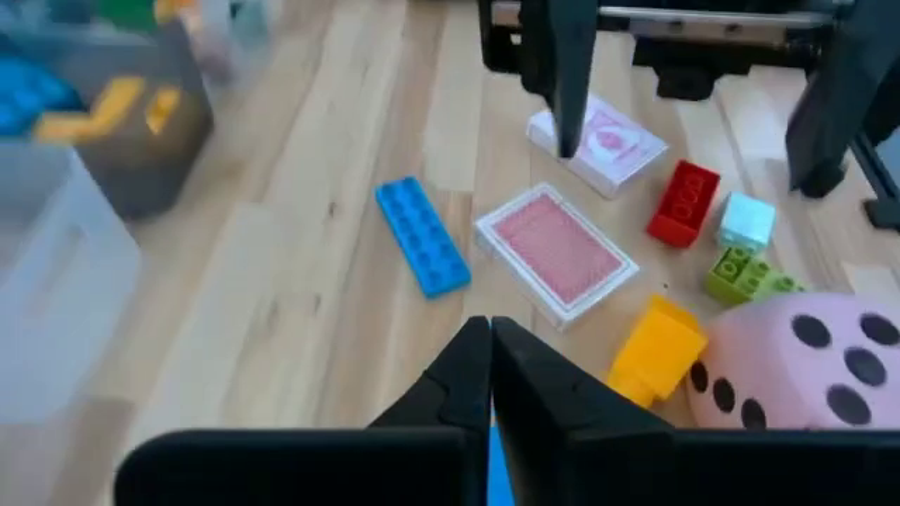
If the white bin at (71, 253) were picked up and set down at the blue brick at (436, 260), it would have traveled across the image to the right.
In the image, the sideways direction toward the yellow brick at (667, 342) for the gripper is right.
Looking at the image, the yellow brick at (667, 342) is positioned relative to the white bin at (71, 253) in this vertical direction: down.
